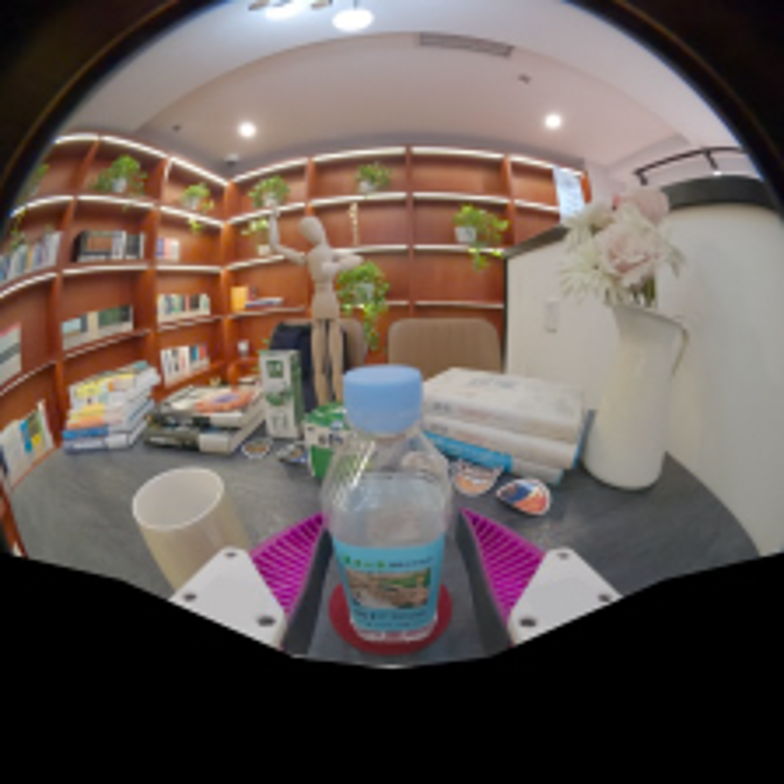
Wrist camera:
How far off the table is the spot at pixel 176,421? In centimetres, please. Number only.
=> 3.3
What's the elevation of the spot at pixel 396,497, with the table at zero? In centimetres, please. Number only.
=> 13.4
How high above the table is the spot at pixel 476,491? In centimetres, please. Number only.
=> 0.0
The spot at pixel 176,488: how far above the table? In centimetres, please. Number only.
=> 7.3
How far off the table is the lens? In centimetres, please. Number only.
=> 20.5
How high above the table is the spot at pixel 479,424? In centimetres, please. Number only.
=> 5.2
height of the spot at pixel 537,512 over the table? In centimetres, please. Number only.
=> 0.0
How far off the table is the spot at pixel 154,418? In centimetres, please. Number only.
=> 3.7
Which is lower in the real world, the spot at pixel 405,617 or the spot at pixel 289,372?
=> spot at pixel 405,617
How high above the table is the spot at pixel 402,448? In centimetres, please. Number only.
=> 14.9
